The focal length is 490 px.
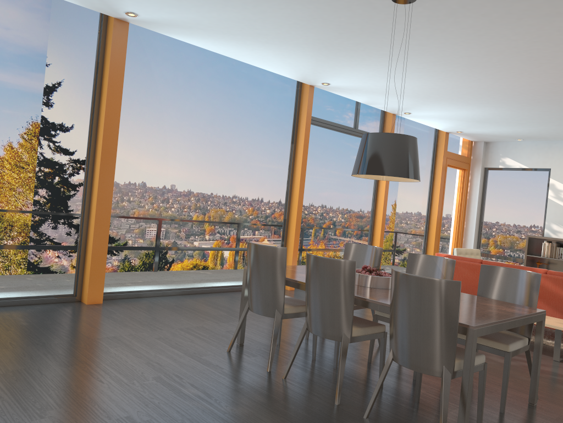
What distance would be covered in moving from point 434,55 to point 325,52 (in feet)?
4.06

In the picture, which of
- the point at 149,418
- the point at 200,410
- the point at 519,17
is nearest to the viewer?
the point at 149,418

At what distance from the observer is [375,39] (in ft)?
17.1

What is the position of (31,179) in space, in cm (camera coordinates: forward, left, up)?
(505, 259, 28)

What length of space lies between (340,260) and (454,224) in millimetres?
8437

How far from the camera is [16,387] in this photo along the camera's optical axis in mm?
3058

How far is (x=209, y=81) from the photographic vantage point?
6439mm

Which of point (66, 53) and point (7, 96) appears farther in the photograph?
point (66, 53)

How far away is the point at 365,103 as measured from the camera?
327 inches

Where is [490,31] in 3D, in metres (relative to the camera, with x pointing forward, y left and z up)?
(4.67, -2.00, 1.68)

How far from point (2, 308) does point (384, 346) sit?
12.2 feet

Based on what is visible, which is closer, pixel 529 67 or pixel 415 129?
pixel 529 67

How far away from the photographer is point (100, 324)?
4.62 meters

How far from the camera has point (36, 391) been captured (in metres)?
3.02

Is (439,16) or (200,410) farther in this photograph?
(439,16)

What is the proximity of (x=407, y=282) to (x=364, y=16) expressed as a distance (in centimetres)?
283

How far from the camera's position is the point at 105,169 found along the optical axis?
537 cm

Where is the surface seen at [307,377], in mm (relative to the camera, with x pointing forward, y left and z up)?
(3758, -201, -1306)

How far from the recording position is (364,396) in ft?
11.4

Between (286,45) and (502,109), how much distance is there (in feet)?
13.4

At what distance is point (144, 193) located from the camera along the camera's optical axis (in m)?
5.93

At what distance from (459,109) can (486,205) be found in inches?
148

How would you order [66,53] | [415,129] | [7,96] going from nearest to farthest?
[7,96] < [66,53] < [415,129]
